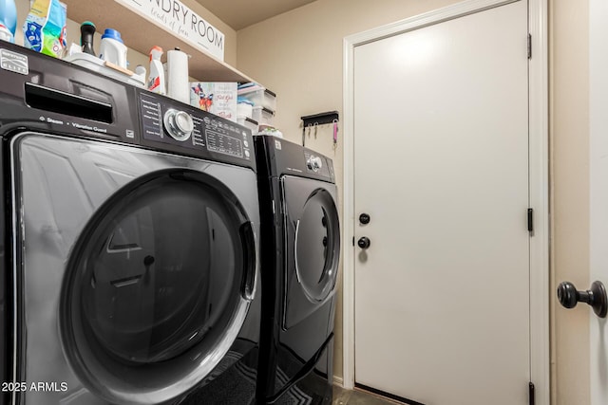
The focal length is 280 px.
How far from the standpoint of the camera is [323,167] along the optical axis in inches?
54.7

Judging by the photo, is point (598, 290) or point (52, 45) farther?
point (52, 45)

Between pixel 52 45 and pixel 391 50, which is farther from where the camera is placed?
pixel 391 50

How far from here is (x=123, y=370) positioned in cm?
56

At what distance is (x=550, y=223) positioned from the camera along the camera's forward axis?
1.28 meters

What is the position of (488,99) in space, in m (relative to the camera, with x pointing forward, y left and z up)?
(1.41, -0.95, 0.53)

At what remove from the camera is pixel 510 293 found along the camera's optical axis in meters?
1.35

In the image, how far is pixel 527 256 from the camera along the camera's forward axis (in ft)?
4.33

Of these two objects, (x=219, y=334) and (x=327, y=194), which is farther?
(x=327, y=194)

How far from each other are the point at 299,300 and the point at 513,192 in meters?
1.17

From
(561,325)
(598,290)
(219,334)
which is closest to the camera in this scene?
(598,290)

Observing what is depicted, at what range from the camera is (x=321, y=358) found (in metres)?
1.25

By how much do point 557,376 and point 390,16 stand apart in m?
2.04

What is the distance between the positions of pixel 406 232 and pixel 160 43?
165 centimetres

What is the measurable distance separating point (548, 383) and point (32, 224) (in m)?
1.92

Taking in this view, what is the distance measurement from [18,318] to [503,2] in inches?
81.6

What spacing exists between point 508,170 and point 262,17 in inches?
76.6

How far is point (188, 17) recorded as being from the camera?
55.3 inches

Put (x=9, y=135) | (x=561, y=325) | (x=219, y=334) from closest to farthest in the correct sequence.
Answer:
(x=9, y=135) → (x=219, y=334) → (x=561, y=325)

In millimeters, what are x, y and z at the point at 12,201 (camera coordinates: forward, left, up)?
(397, 420, 1)

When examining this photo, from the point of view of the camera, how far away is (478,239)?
1.42 meters

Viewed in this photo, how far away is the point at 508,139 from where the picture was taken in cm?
137

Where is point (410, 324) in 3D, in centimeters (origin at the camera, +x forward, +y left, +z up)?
(157, -61, -70)
